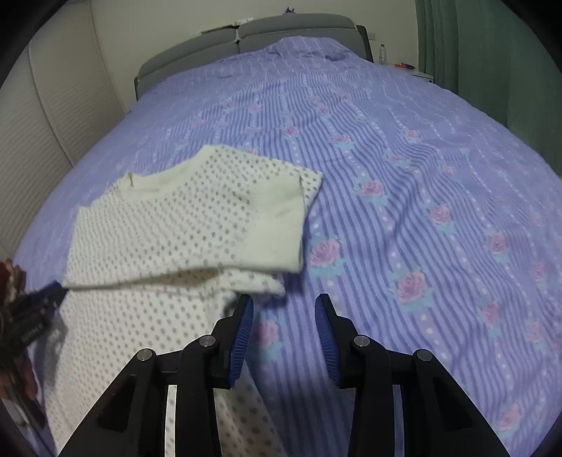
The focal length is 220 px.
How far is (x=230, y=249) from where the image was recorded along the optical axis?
13.8 cm

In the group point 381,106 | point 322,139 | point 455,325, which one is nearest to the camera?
point 455,325

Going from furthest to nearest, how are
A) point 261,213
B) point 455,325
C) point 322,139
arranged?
point 322,139
point 261,213
point 455,325

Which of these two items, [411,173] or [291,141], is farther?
[291,141]

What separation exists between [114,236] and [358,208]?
235mm

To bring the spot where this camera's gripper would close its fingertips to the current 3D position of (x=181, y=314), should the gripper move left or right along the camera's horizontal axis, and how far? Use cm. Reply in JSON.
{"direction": "left", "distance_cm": 6.6}

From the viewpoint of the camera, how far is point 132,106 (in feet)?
3.407

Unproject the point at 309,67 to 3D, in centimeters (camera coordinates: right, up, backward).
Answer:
(9.3, 61.7, -58.6)

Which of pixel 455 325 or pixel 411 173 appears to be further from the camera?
pixel 411 173

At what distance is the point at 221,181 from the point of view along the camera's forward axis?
18.7cm

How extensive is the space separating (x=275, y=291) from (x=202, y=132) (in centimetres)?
28.5

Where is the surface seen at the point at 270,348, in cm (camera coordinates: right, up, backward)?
(-0.7, -6.1, -11.2)

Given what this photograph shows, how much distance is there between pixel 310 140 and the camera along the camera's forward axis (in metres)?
0.226

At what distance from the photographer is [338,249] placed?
14.2cm

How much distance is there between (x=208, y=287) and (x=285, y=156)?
0.491ft

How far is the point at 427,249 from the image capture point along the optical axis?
0.129m

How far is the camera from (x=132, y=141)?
391mm

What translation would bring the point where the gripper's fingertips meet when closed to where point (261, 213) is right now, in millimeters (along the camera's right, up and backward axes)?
(-17, 57, -28)

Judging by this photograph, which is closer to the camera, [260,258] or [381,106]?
[260,258]

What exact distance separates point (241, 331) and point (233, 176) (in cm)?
14.5

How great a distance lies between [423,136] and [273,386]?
0.300 metres

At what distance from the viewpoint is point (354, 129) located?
22.9 cm

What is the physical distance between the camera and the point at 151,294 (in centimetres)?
13.5

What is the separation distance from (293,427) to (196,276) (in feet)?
0.359

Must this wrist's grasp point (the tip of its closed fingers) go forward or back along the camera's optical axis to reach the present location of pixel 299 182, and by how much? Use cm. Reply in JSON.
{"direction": "forward", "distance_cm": 3.9}

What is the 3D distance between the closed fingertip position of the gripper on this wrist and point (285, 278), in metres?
0.015

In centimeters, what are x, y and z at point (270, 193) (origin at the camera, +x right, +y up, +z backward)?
(-0.9, 3.7, -16.7)
